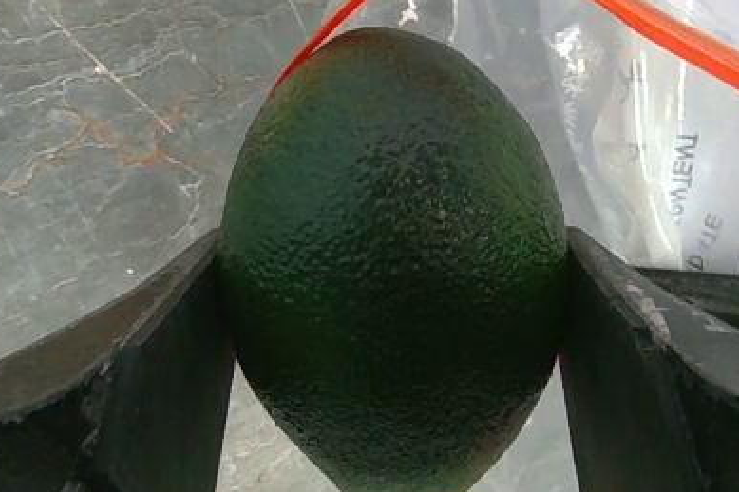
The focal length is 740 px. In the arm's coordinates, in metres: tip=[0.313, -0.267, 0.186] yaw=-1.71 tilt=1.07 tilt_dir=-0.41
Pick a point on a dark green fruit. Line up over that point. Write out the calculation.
Dark green fruit: pixel (397, 208)
Going straight down, the gripper lands at: (397, 244)
Gap right in the picture ≈ -0.020 m
Gap up in the picture ≈ 0.004 m
Picture right, in the arm's axes = (cos(yaw), sin(yaw)) = (cos(-1.71), sin(-1.71)) = (-0.139, -0.990)
Picture up, in the arm's axes = (-sin(yaw), cos(yaw)) = (0.990, -0.139)
Move = gap right · picture right + gap up · picture up = -0.020 · (-0.139, -0.990) + 0.004 · (0.990, -0.139) = (0.007, 0.019) m
Goal = tip + move = (0.313, -0.267) + (0.007, 0.019) = (0.320, -0.248) m
Distance to move = √(0.007² + 0.019²) = 0.02025 m
Lined up to begin with (within 0.02 m)? 0.02025 ≥ 0.02, so no
